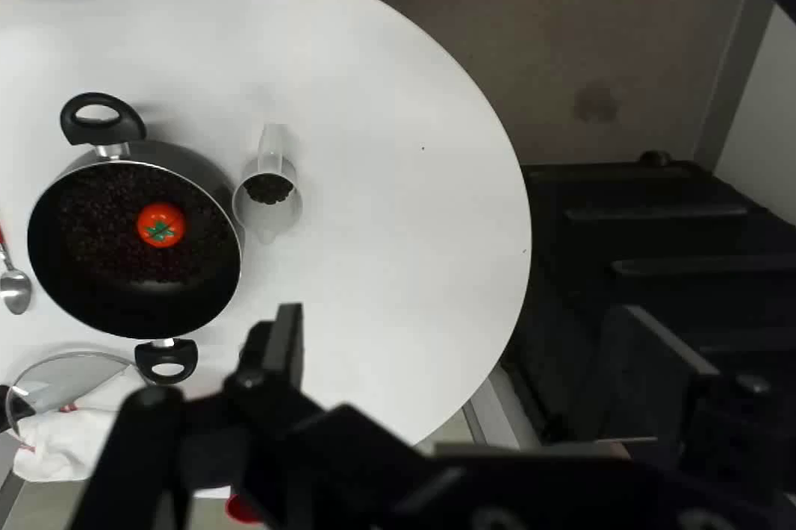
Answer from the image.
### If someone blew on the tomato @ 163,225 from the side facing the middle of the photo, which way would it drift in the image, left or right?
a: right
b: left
b

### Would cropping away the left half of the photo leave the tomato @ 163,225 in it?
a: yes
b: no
b

